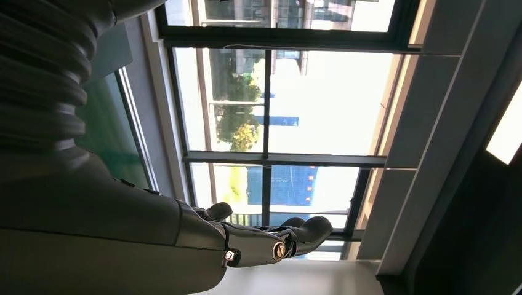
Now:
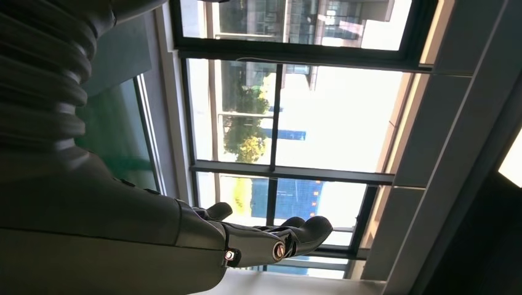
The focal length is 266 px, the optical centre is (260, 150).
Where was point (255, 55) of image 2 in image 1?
[243, 41]
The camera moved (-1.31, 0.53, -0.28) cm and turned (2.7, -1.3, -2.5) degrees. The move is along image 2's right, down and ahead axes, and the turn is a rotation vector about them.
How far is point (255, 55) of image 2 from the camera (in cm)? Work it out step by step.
Same point in image 1: (243, 41)
Lens distortion: small
With the camera's turn undone = (243, 41) rotated by (-2.7, 1.3, 2.5) degrees = (254, 55)
Disparity in x = 254 - 255 = -1 px, too small to triangulate
Estimated depth: about 287.6 cm
